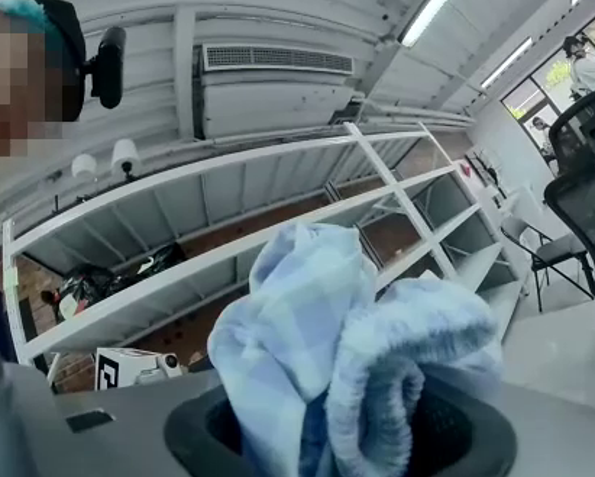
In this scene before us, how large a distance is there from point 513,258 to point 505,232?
0.525 m

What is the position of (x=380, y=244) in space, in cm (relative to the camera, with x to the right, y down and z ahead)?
(72.9, 4.9, 184.3)

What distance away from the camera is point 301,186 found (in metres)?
1.635

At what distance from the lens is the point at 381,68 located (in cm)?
185.2

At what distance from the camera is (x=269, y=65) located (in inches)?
51.54

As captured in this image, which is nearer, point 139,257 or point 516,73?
point 139,257

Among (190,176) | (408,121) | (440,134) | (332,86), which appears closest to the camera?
(190,176)

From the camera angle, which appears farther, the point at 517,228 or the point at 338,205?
the point at 517,228

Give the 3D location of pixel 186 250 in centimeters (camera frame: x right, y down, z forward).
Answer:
(-72.6, 7.0, 139.2)

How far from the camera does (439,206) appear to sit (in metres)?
1.932

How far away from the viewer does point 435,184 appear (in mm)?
1903

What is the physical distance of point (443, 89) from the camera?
274.2cm

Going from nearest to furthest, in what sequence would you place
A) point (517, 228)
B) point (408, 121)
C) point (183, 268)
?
point (183, 268) → point (517, 228) → point (408, 121)

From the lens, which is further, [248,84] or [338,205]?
[248,84]

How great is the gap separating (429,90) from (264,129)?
2863 mm

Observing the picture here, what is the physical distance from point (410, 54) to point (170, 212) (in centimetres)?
292.1

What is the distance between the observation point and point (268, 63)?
129.8cm

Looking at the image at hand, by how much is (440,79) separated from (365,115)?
179.5cm

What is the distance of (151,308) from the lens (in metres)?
0.904

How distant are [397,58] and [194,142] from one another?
6.715ft

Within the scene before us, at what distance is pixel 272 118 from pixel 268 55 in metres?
0.528

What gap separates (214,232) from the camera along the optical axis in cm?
149.2

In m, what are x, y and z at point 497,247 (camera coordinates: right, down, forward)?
(1.675, 0.060, 1.379)
